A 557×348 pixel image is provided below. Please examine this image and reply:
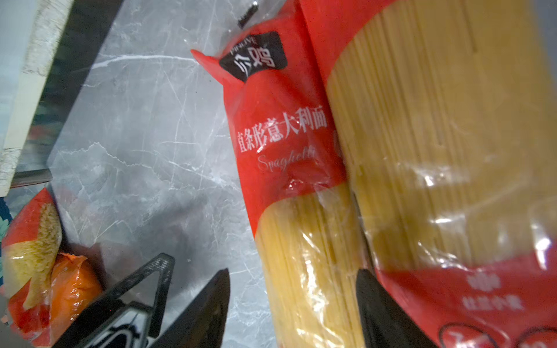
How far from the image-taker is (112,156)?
0.25 m

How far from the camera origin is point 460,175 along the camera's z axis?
81 mm

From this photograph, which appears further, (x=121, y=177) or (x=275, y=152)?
(x=121, y=177)

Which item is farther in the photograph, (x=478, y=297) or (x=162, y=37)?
(x=162, y=37)

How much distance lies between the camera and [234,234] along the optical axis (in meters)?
0.18

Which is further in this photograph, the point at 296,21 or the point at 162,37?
the point at 162,37

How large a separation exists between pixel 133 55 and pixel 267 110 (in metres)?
0.20

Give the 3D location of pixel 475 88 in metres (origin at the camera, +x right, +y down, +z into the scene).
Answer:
(0.072, -0.029, 0.076)

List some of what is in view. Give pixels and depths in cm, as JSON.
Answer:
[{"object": "red spaghetti pack", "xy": [301, 151], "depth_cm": 10.1}]

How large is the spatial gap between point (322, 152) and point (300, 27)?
0.199ft

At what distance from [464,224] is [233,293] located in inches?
7.61

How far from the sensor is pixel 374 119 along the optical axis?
0.09m

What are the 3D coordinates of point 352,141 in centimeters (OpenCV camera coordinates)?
(2.9, -1.2, 9.4)

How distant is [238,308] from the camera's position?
7.53 inches

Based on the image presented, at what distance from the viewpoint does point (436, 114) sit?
82 mm

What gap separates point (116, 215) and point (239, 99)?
28.5 centimetres

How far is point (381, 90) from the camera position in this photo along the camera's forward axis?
0.09m

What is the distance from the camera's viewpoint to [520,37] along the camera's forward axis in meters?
0.07
